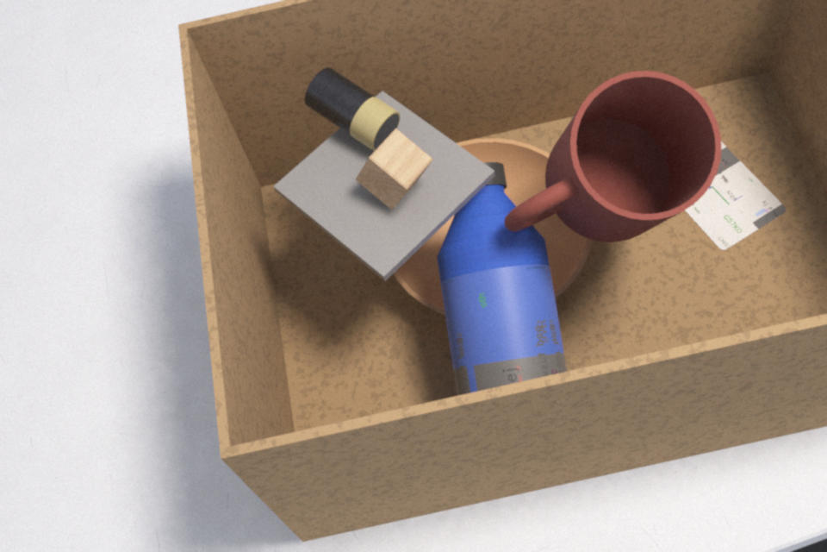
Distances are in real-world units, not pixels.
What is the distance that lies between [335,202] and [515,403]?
17.1 centimetres

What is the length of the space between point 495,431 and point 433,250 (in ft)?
0.679

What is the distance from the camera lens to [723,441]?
0.566 meters

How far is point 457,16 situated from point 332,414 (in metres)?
0.256

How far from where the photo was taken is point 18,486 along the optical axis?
2.043ft

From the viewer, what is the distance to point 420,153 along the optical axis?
52.8 centimetres

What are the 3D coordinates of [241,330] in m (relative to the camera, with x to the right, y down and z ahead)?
(-0.091, 0.029, 0.520)

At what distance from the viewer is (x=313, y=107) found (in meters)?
0.561

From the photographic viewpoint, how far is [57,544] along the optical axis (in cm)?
60.2

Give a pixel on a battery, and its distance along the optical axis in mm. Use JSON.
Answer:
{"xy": [351, 108], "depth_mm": 547}

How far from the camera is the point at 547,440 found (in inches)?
19.75

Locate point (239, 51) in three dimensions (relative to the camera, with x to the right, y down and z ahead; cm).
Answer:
(-10.3, -13.3, 57.9)

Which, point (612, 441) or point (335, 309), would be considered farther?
point (335, 309)

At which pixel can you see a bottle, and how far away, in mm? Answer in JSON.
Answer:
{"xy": [498, 296], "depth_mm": 533}

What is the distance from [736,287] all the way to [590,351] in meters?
0.103

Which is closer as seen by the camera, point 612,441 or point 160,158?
point 612,441

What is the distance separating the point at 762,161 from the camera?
2.181 ft

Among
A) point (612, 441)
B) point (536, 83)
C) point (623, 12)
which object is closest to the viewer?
point (612, 441)

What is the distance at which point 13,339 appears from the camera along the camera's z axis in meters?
0.672
